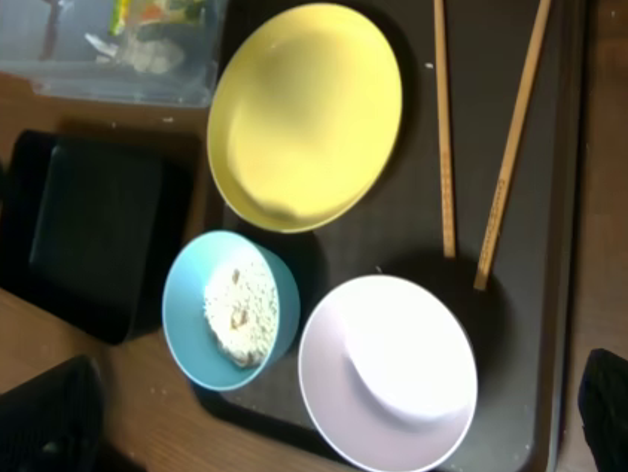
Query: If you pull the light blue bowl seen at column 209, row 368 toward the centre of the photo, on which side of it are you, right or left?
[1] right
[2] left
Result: 1
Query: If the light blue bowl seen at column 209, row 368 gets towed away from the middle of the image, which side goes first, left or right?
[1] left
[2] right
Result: 1
